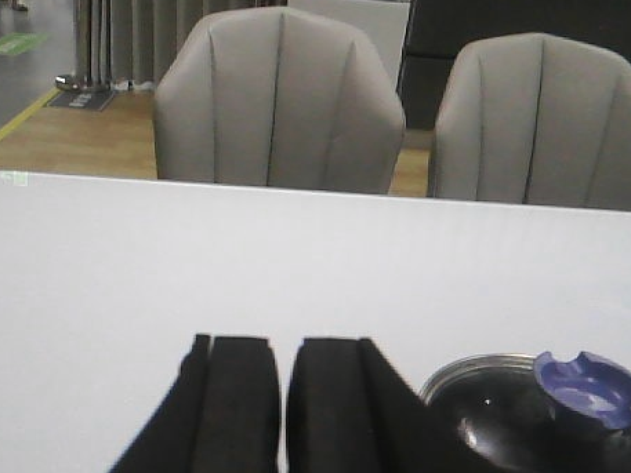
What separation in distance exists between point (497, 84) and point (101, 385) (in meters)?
1.063

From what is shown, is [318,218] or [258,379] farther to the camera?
[318,218]

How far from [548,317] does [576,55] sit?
0.869 meters

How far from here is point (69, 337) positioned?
22.98 inches

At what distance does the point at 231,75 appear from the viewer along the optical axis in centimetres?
132.4

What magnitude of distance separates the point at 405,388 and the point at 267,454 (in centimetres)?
2.1

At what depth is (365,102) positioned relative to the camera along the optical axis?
130.7 centimetres

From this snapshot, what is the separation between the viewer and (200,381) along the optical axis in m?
0.094

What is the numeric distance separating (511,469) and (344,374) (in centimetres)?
30.7

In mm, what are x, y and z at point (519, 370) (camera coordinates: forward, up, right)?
(457, -88, 135)

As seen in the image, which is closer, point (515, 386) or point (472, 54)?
point (515, 386)

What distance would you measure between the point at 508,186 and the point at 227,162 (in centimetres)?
58.4

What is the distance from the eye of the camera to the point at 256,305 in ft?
2.171

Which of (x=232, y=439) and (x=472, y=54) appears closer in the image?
(x=232, y=439)

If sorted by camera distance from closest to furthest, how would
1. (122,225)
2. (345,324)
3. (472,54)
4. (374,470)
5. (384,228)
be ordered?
(374,470) < (345,324) < (122,225) < (384,228) < (472,54)

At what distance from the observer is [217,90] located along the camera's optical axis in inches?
51.90

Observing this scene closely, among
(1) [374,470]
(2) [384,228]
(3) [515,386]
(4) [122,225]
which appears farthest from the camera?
(2) [384,228]

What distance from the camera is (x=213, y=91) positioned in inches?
51.74

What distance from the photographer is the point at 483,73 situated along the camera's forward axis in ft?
4.411

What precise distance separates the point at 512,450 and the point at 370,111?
0.988 metres

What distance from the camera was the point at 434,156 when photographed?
129.0 cm

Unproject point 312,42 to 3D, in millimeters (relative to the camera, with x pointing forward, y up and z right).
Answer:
(1354, 391, -6)

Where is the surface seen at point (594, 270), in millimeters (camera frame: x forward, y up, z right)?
(808, -40, 325)
